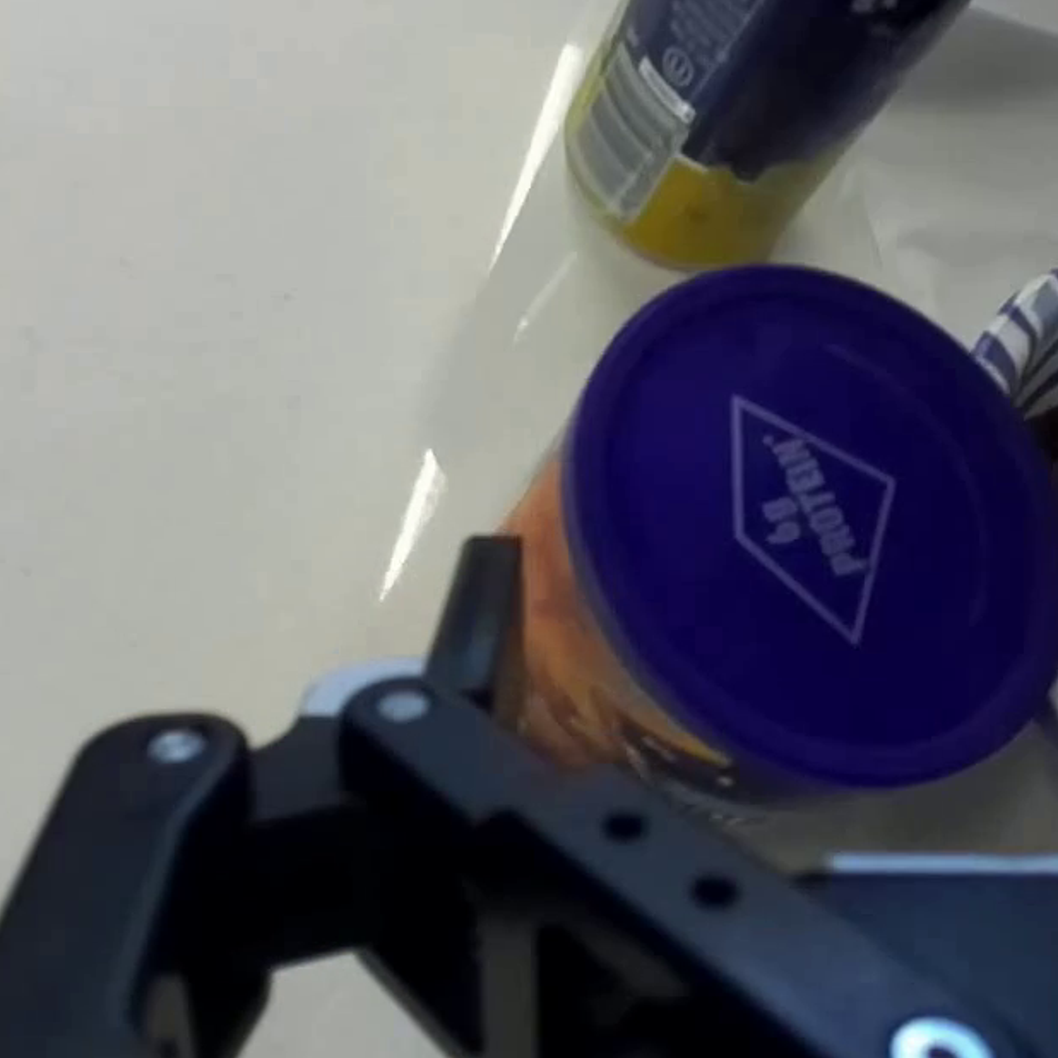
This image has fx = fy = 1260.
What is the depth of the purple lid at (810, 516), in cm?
19.3
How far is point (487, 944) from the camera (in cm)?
9.8
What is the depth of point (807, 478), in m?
0.197
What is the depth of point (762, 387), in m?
0.201
